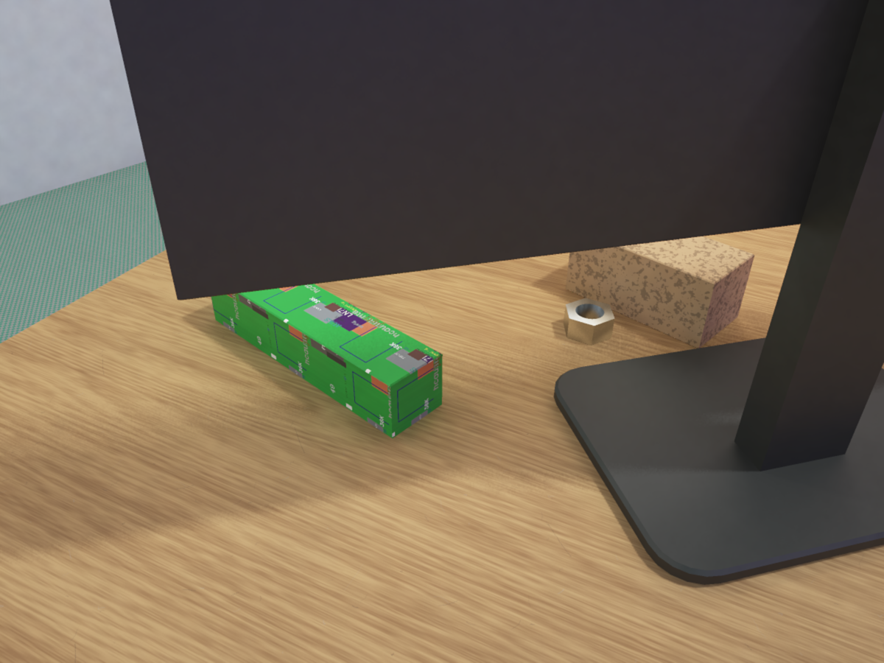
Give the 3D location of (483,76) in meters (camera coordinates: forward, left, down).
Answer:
(0.272, -0.015, -0.094)

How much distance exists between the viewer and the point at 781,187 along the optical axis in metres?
0.336

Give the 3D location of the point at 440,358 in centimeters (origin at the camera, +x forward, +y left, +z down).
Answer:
(44.4, 0.1, 1.6)

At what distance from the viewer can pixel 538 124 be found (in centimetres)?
28.8

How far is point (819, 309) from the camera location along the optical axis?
0.347 m

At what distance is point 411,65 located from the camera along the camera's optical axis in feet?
0.863

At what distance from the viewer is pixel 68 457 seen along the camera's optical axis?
1.396ft

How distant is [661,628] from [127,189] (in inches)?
116.45

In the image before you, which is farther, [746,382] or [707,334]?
[707,334]

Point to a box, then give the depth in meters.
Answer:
(339, 352), 0.443 meters

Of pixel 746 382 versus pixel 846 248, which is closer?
pixel 846 248

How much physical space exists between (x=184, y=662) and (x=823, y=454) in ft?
1.135

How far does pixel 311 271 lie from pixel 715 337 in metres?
0.344

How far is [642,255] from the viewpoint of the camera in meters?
0.521

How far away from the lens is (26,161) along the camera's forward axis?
2.768 meters

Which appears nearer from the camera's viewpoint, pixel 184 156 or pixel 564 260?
pixel 184 156

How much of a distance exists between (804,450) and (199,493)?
1.090 ft

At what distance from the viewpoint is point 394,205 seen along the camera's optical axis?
0.291 m
